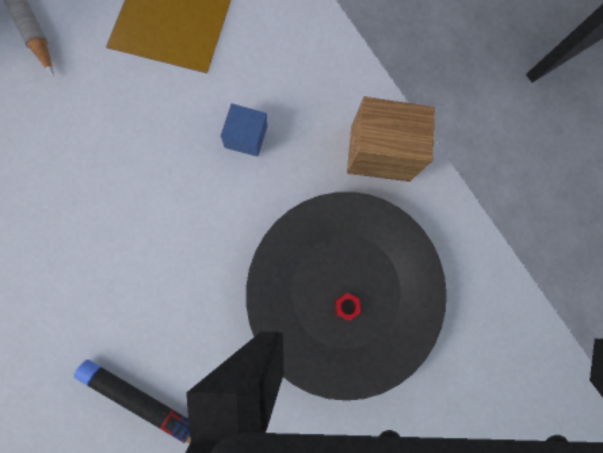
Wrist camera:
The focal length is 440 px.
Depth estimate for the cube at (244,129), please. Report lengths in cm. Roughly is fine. 37 cm or so.
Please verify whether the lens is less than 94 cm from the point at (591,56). no
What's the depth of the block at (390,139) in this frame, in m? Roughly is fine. It's about 0.34 m away.
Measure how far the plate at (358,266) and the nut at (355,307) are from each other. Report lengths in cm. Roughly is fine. Straight line: 4 cm.
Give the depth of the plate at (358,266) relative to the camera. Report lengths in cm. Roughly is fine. 39 cm, roughly.
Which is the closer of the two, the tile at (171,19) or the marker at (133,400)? The marker is closer to the camera.
